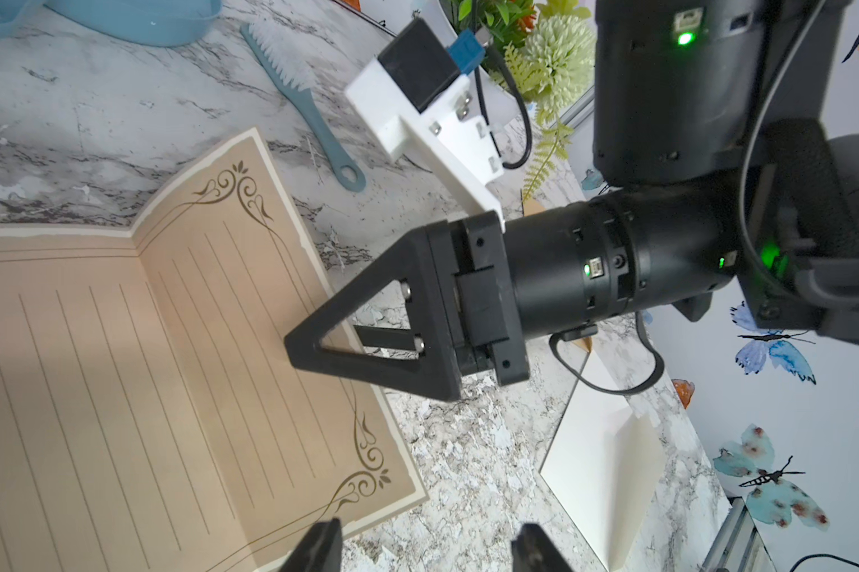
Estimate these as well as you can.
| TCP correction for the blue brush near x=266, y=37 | 0.14 metres to the left / 0.15 metres up |
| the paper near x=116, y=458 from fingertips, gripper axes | 0.14 metres to the left / 0.04 metres down / 0.06 metres forward |
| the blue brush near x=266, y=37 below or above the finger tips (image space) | above |
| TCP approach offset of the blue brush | 0.33 metres |
